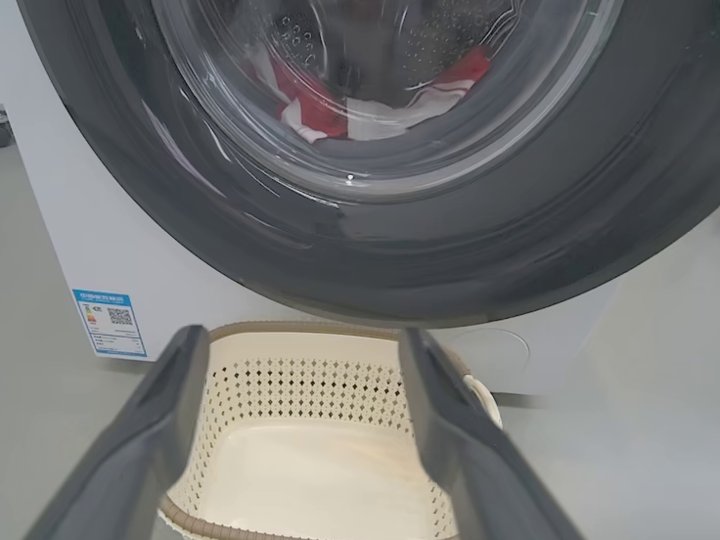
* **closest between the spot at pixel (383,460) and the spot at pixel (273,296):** the spot at pixel (273,296)
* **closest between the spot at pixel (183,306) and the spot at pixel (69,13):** the spot at pixel (69,13)
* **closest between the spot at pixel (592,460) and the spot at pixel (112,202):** the spot at pixel (112,202)
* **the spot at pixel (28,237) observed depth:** 77.8 centimeters
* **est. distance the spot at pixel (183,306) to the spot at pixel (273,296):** 16.2 centimeters
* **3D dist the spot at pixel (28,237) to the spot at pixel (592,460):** 92.1 centimeters
